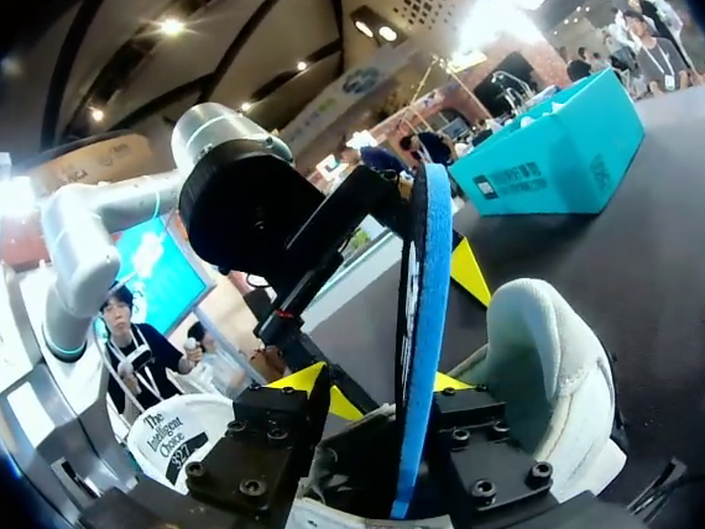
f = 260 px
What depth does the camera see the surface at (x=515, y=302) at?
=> 7.9 centimeters
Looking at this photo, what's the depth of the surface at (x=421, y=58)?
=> 478.0 centimeters
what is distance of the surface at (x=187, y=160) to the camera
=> 20.1 centimeters
